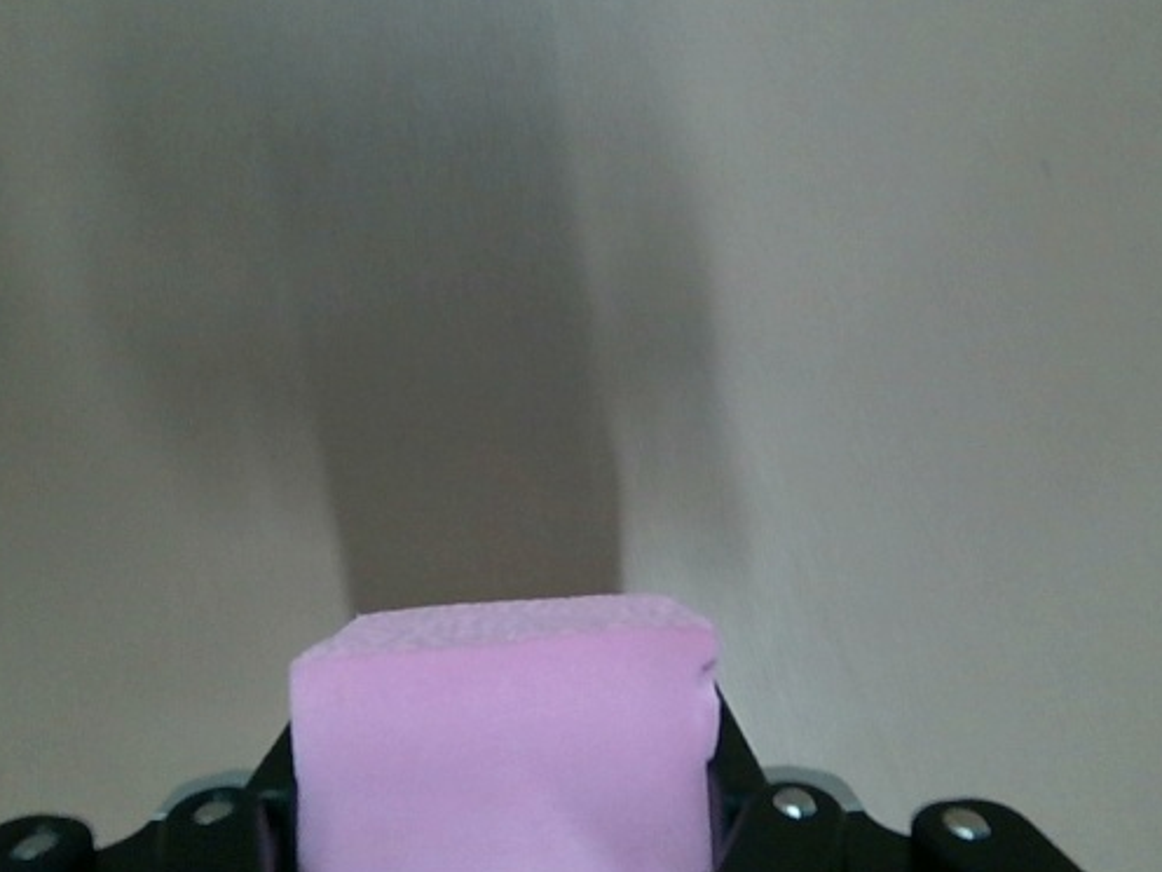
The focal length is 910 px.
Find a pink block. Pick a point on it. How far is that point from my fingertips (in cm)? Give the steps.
Where the fingertips would meet: at (519, 713), depth ≈ 16.4 cm
Pink block: at (497, 755), depth ≈ 12.1 cm
Forward = object depth - fingertip depth = 12.1 - 16.4 = -4.3 cm
Right of the fingertips ≈ 0.0 cm
Down from the fingertips ≈ -1.0 cm
Total distance = √(forward² + right² + down²) = √((-4.3)² + 0.0² + (-1.0)²) = 4.4 cm
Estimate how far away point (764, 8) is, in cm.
21.6
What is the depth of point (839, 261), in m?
0.219
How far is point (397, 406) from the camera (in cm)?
21.7
